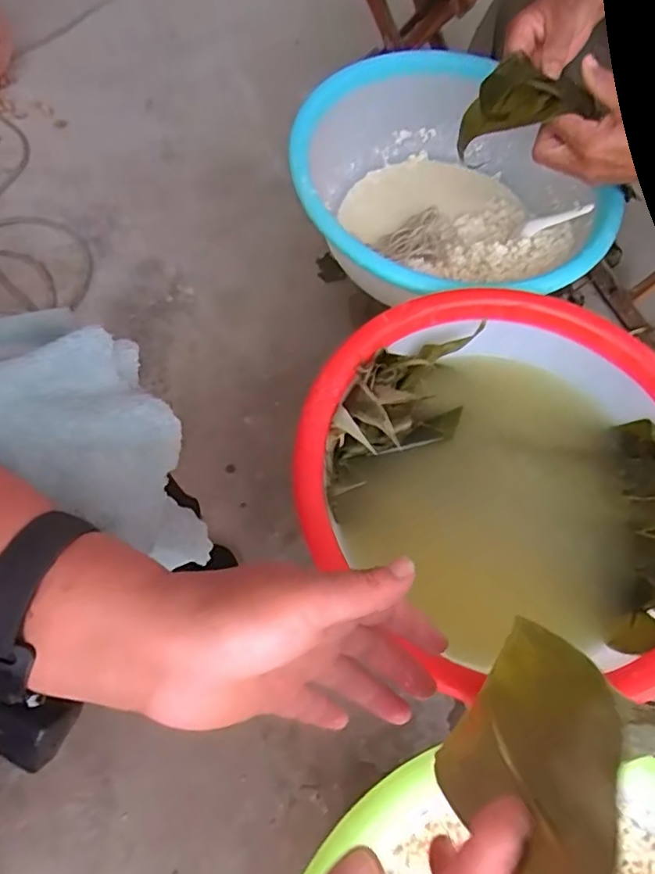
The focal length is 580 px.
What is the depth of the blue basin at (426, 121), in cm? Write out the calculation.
Edges: (294, 190), (620, 190)
Real size ≈ 37.3 cm
Size in pixels = 620 − 294 = 326 px
Depth = focal length × real size / size in pixels = 580 × 37.3 / 326 = 66.4 cm
